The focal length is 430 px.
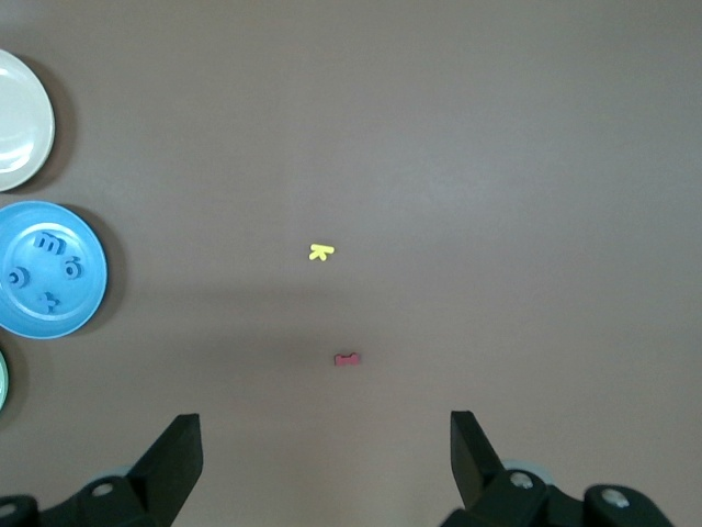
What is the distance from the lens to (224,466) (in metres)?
0.648

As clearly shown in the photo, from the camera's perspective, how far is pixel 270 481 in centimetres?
64.9

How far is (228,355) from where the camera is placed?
0.630m

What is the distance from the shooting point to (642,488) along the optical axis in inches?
25.01

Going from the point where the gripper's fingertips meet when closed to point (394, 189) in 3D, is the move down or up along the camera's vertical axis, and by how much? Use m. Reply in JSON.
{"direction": "up", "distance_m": 0.167}

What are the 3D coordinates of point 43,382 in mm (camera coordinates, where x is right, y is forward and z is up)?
(-474, 642, -179)

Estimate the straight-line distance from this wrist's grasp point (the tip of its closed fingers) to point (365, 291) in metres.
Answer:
0.453

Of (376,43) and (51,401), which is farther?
(51,401)

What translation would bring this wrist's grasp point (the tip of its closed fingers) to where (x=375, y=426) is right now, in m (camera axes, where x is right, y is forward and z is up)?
(0.044, 0.472, -0.182)

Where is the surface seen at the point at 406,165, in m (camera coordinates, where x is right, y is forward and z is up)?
(0.074, 0.596, 0.140)

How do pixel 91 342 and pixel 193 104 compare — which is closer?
pixel 193 104

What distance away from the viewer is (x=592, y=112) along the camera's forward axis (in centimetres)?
58.2

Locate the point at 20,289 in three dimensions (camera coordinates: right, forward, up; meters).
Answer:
(-0.492, 0.620, -0.035)

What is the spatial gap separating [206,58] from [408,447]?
0.634m

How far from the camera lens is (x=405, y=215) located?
0.603 metres

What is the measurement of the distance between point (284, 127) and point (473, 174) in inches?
10.73

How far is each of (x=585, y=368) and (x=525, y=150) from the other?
1.074 ft

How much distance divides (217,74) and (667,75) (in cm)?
61.8

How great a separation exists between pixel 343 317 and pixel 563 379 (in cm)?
33.6

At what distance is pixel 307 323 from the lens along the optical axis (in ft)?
2.041

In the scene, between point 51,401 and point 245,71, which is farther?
point 51,401

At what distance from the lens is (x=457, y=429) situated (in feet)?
0.443

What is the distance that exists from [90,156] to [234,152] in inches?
8.26

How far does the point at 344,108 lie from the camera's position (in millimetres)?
590

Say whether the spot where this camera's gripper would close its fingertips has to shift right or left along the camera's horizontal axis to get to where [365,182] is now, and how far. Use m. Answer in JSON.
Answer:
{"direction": "right", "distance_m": 0.028}
